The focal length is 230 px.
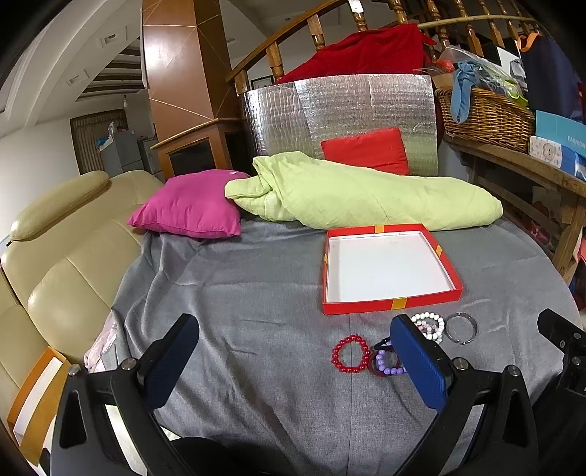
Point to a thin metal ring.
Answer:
(460, 328)

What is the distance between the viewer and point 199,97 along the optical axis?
819mm

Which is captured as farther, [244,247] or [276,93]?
[276,93]

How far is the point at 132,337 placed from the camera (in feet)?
1.241

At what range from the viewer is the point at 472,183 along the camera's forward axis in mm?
933

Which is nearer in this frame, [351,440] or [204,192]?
[351,440]

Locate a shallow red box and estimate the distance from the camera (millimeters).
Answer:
[388, 300], 349 millimeters

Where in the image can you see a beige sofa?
(55,256)

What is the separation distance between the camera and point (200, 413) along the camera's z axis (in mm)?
252

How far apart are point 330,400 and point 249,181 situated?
616 mm

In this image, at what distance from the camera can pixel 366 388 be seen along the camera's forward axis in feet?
0.844

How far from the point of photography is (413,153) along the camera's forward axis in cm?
96.1

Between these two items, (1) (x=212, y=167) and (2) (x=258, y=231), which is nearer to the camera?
(2) (x=258, y=231)

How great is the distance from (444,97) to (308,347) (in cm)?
104.3

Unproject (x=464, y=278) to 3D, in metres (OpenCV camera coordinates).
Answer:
(0.365, 0.057, 0.371)

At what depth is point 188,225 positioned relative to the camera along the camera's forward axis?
65.8 cm

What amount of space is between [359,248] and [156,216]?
62.3 centimetres

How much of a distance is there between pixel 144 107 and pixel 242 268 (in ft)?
16.759

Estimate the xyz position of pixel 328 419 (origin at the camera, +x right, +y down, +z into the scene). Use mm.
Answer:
(48, 221, 233)

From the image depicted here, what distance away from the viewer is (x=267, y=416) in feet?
0.814

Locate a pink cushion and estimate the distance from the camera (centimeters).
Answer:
(190, 205), 66.2 centimeters

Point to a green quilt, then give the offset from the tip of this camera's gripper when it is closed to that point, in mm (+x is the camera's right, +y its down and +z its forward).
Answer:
[359,194], offset (179, -187, 437)
